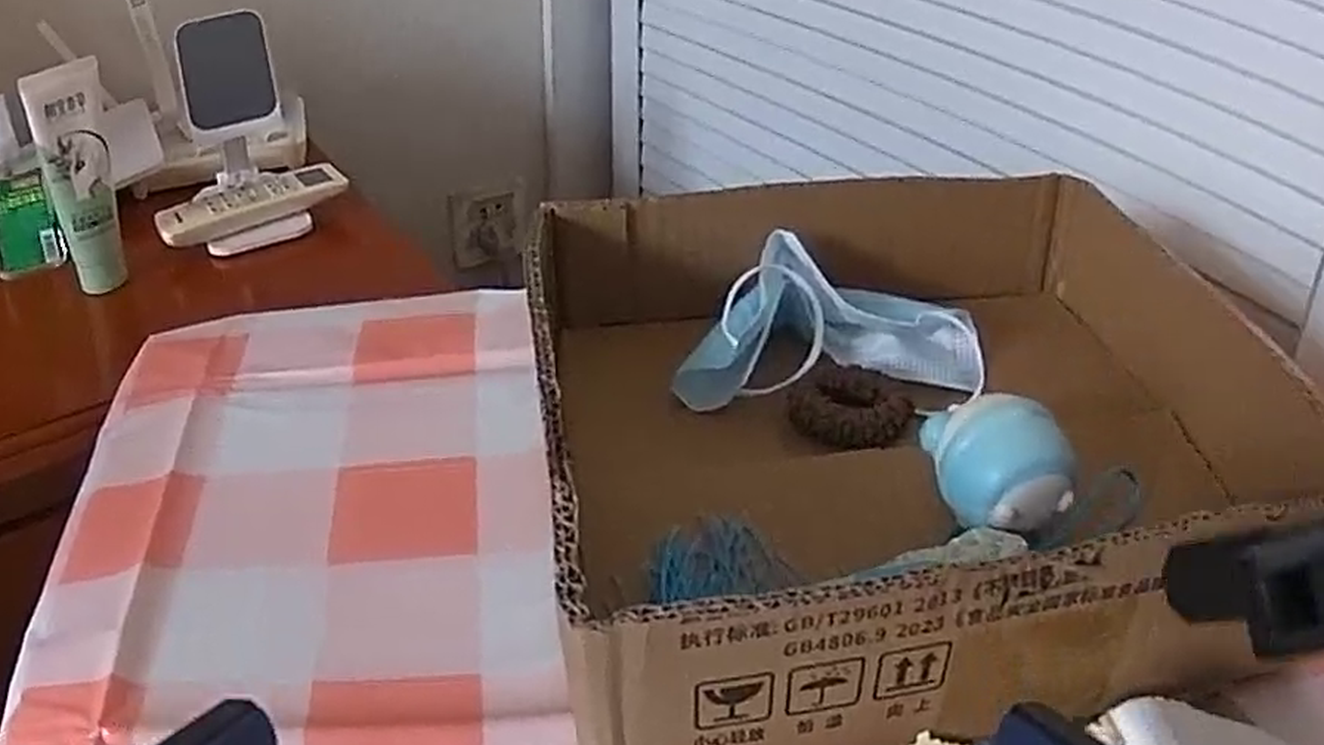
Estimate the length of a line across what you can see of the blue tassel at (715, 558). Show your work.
Actual span ≈ 4.2 cm
Edge pixels: (645, 566), (774, 552)
Span in pixels = √((774 − 645)² + (566 − 552)²) = 130 px
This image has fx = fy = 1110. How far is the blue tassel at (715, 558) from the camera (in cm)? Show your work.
Depth = focal length × actual span / span in pixels = 1110 × 4.2 / 130 = 35.9 cm
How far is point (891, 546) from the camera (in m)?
0.357
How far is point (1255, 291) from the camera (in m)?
0.547
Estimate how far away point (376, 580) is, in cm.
37.6
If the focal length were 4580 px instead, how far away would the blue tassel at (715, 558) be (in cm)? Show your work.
Depth = focal length × actual span / span in pixels = 4580 × 4.2 / 130 = 148.0 cm
